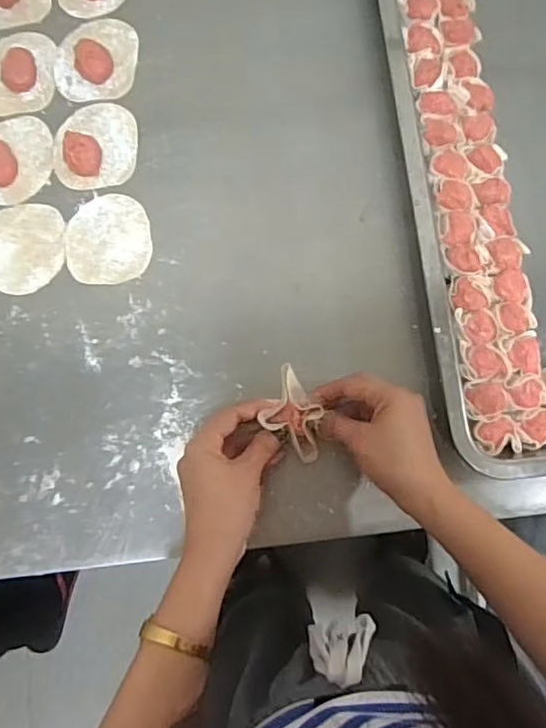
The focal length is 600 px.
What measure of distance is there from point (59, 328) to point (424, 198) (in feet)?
1.099

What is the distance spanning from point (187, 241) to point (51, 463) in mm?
228

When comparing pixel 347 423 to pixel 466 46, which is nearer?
pixel 347 423

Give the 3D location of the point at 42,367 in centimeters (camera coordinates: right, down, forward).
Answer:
(-20.4, 0.3, 53.5)

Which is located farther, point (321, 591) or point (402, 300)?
point (321, 591)

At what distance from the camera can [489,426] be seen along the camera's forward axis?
18.56 inches

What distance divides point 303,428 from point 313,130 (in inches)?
10.78

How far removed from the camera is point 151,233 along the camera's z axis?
0.545 m

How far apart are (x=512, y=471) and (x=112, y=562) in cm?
32.8

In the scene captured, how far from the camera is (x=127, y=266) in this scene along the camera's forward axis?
0.542 metres

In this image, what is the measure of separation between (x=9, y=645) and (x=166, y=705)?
0.896 meters

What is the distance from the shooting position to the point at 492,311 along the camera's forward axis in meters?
0.483

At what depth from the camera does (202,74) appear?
21.91 inches

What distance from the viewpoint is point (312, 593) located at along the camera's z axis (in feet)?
3.949

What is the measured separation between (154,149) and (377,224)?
217 millimetres

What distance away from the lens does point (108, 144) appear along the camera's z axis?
0.557 metres

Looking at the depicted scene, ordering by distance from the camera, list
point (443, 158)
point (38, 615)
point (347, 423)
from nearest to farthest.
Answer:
1. point (347, 423)
2. point (443, 158)
3. point (38, 615)

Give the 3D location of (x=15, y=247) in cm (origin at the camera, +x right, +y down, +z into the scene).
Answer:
(-23.5, -10.7, 54.8)

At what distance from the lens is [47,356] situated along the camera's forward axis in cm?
53.6

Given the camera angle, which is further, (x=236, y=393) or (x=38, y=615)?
(x=38, y=615)

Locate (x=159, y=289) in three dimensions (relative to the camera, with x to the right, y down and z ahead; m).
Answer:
(-0.101, -0.067, 0.538)

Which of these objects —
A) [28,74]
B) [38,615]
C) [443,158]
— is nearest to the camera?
[443,158]

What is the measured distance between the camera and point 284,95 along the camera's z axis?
1.799ft
